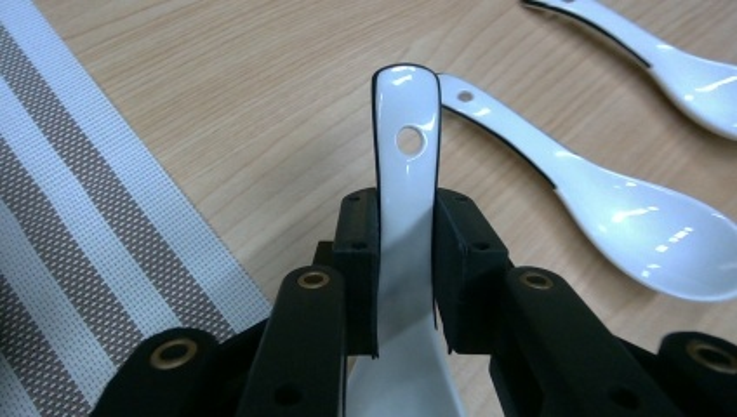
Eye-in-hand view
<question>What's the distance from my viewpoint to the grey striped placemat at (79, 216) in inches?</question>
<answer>5.3 inches.</answer>
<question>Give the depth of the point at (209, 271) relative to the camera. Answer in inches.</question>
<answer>5.2 inches, roughly.</answer>
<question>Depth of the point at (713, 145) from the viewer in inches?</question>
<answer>Maybe 6.7 inches.</answer>
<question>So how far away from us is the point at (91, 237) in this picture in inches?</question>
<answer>About 5.2 inches from the camera.</answer>
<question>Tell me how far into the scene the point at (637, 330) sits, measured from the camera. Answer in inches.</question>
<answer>Depth: 5.5 inches.</answer>
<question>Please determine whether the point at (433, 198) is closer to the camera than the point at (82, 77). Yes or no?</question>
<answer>yes</answer>
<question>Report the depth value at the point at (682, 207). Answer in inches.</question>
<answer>5.5 inches, roughly.</answer>
